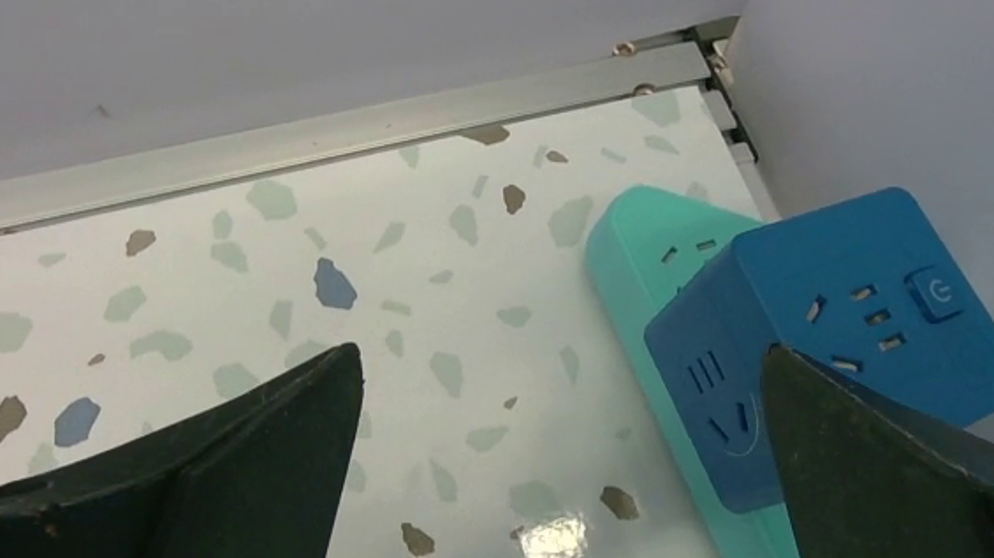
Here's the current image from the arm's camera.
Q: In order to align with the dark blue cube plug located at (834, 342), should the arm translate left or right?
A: Right.
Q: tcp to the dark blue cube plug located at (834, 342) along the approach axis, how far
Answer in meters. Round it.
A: 0.01 m.
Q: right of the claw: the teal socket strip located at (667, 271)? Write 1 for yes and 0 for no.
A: 1
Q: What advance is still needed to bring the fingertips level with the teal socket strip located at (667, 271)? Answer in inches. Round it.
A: 3 in.
